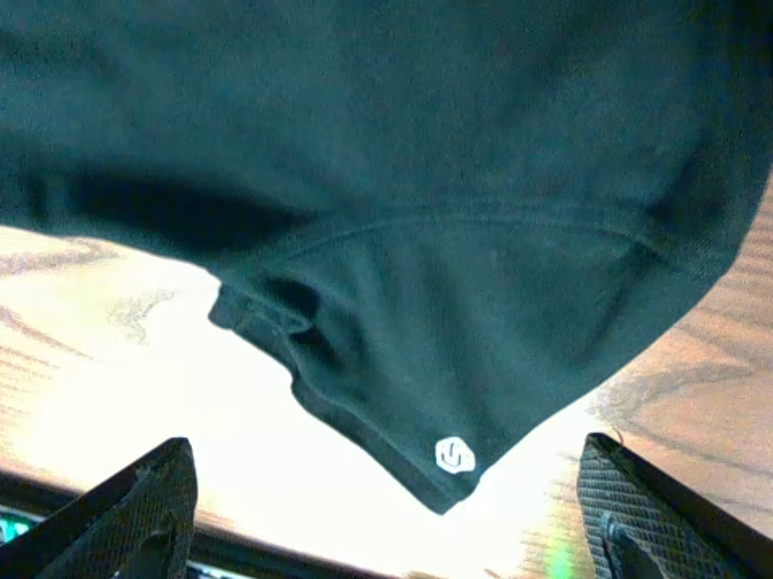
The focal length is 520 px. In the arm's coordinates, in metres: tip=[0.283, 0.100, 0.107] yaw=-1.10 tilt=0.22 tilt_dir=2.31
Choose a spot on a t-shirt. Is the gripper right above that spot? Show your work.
T-shirt: at (454, 177)
Spot straight below the gripper: (450, 236)
Gap right in the picture ≈ 0.001 m
Gap up in the picture ≈ 0.023 m
Picture right, in the arm's axes = (cos(yaw), sin(yaw)) = (cos(-1.10), sin(-1.10)) = (0.454, -0.891)
Picture up, in the arm's axes = (-sin(yaw), cos(yaw)) = (0.891, 0.454)
Move = gap right × picture right + gap up × picture up = 0.001 × (0.454, -0.891) + 0.023 × (0.891, 0.454) = (0.021, 0.010) m
Target = tip + move = (0.283, 0.100) + (0.021, 0.010) = (0.304, 0.110) m
Length of the move = √(0.021² + 0.010²) = 0.023 m
Lined up (within 0.02 m)? 0.023 ≥ 0.02, so no
